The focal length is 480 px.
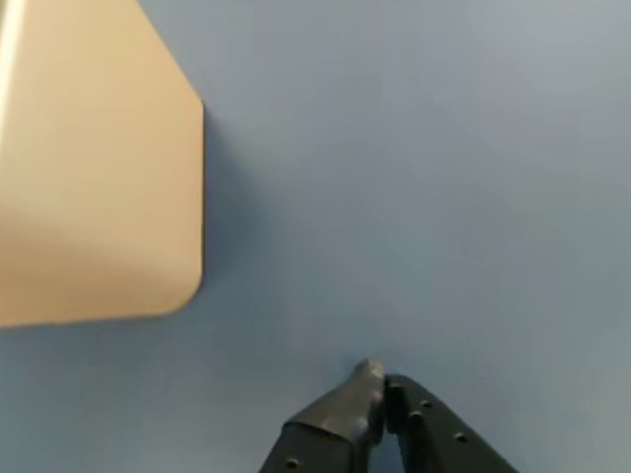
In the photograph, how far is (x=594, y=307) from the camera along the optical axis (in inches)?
5.35

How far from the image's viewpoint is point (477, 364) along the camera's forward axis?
0.448 feet

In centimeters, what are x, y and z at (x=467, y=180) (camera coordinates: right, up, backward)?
(4.7, 1.7, -15.0)

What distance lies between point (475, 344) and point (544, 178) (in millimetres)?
54

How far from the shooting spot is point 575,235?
0.14 metres

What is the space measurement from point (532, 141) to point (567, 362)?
64mm

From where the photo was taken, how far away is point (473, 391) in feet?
0.44

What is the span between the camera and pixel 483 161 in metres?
0.15

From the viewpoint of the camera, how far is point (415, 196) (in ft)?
0.50

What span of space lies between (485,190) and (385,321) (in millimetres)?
50

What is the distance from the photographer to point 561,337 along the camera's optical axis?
135mm

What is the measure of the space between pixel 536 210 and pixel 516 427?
0.06m

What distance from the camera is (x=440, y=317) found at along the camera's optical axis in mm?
141

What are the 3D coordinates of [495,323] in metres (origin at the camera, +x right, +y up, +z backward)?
(0.049, -0.024, -0.139)
